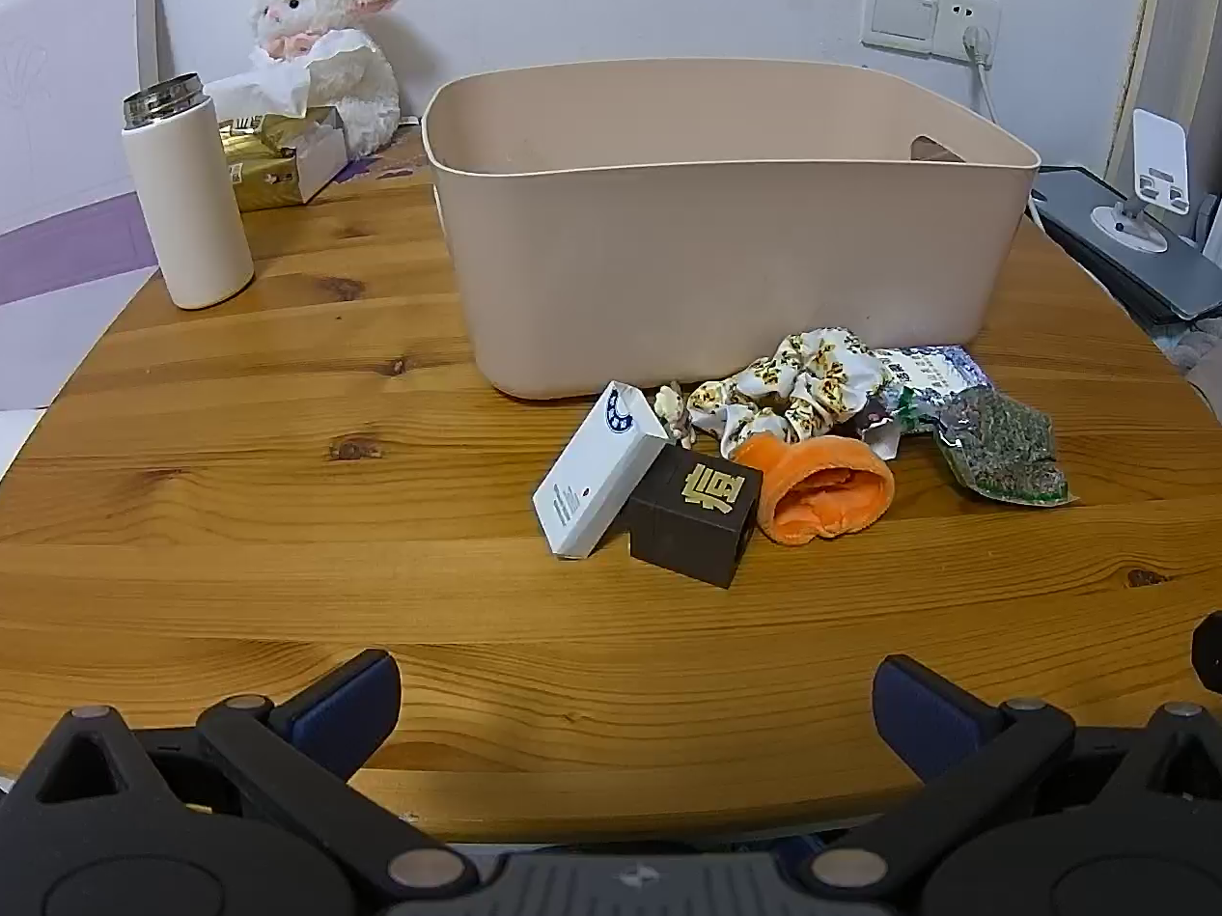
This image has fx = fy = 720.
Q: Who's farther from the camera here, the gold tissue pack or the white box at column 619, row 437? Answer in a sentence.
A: The gold tissue pack is deeper.
